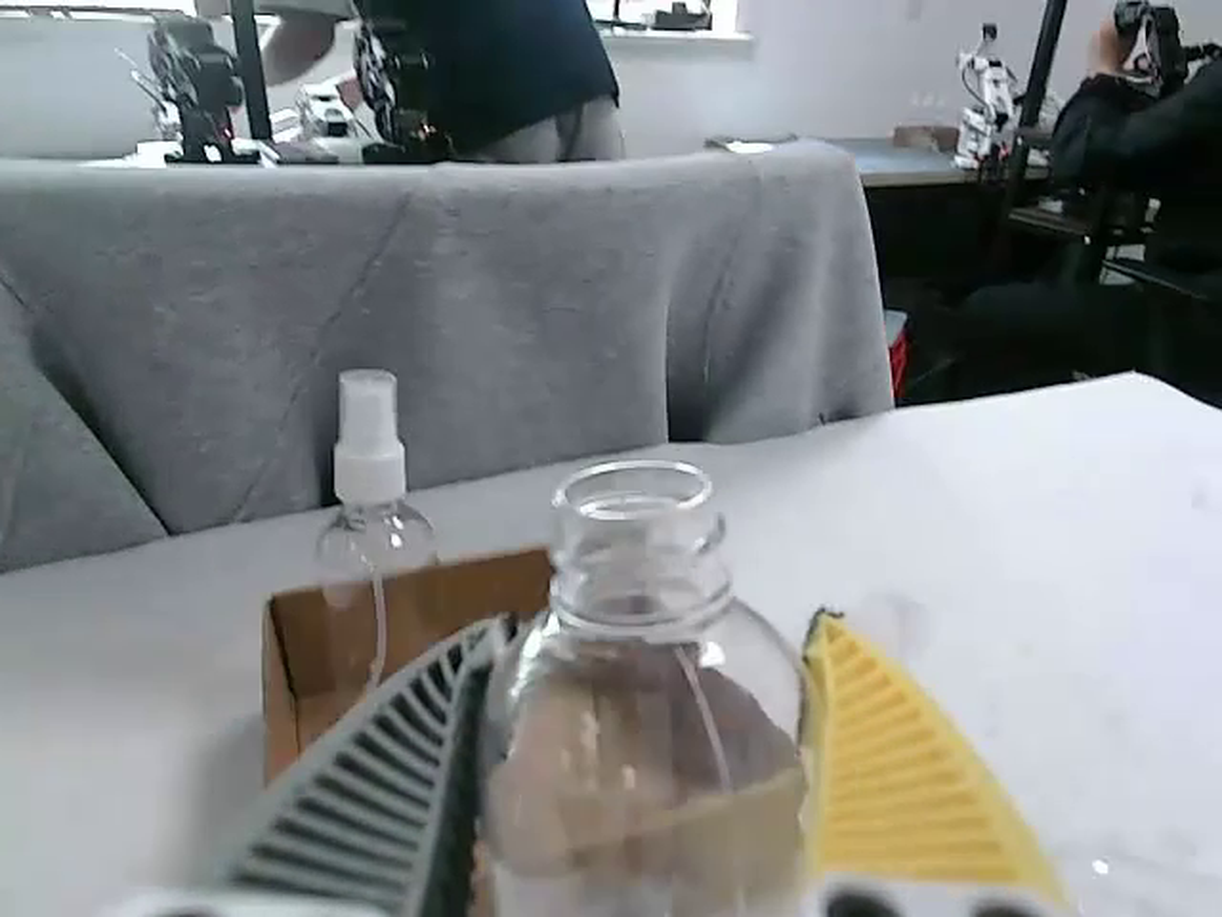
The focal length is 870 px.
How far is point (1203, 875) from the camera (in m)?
0.273
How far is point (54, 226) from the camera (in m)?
0.387
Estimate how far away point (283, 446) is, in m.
0.467
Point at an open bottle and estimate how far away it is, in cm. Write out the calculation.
Location: (640, 652)
Opposite edges: (506, 688), (800, 688)
Apparent size = 800 - 506 = 294 px
Physical size ≈ 3.5 cm
Distance = focal length · physical size / apparent size = 870 · 3.5 / 294 = 10.4 cm
